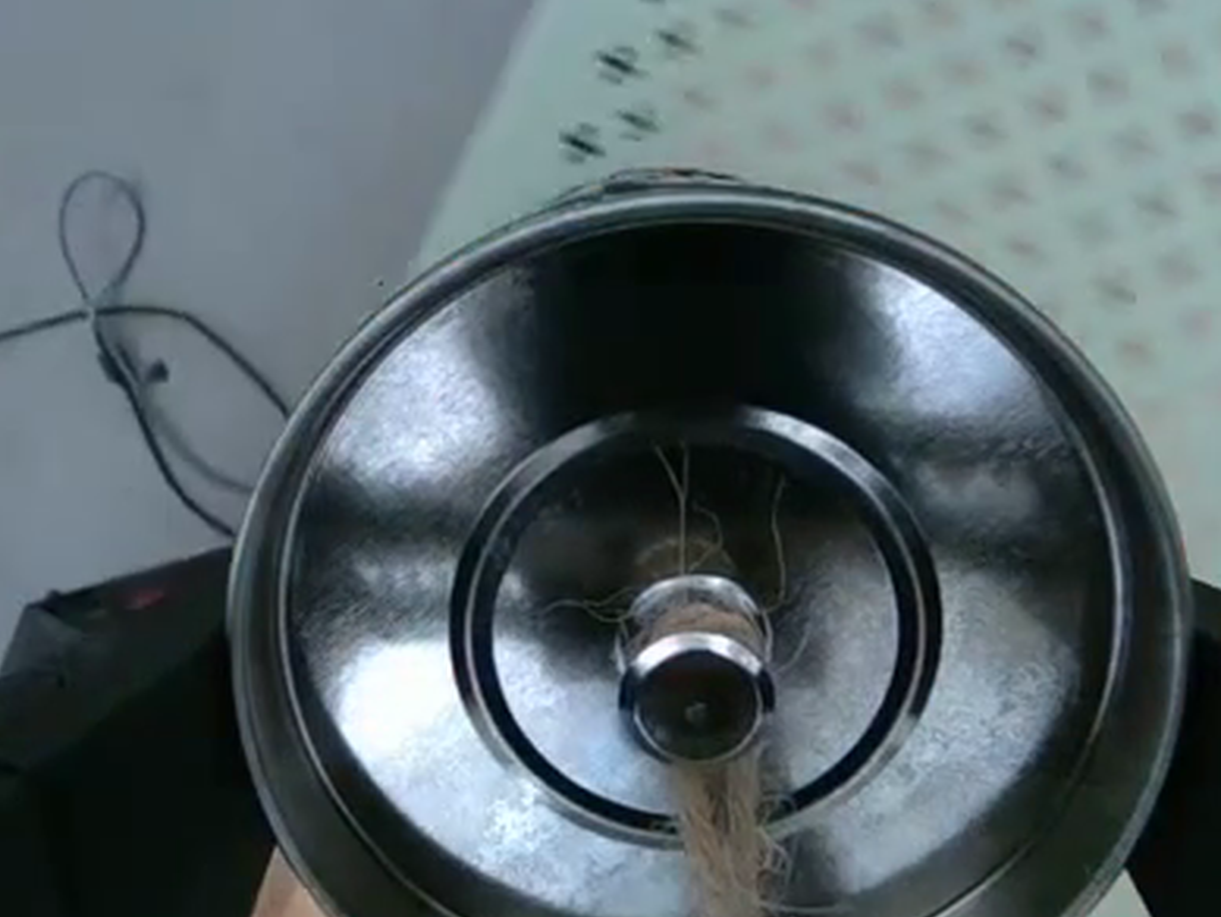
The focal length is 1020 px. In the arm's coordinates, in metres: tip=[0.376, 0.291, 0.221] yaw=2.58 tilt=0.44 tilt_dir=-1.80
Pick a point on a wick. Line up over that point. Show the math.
Wick: pixel (726, 846)
Where the gripper would land: (686, 585)
Error right in the image ≈ 0.004 m
Error up in the image ≈ -0.022 m
Image right, in the arm's axes = (cos(yaw), sin(yaw)) = (cos(2.58), sin(2.58)) = (-0.846, 0.533)
Image up, in the arm's axes = (-sin(yaw), cos(yaw)) = (-0.533, -0.846)
Move = error right × image right + error up × image up = 0.004 × (-0.846, 0.533) + (-0.022) × (-0.533, -0.846) = (0.008, 0.021) m
New position = tip + move = (0.376, 0.291) + (0.008, 0.021) = (0.384, 0.312) m
Length of the move = √(0.008² + 0.021²) = 0.022 m
Already lined up (within 0.02 m)? 0.022 ≥ 0.02, so no
